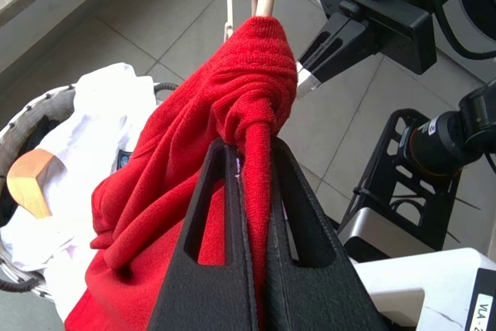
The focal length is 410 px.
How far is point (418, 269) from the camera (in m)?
0.41
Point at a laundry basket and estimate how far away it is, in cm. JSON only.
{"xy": [51, 105], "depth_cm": 73.1}
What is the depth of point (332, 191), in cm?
123.4
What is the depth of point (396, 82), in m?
1.47
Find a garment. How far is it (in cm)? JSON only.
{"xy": [45, 243], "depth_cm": 64.1}
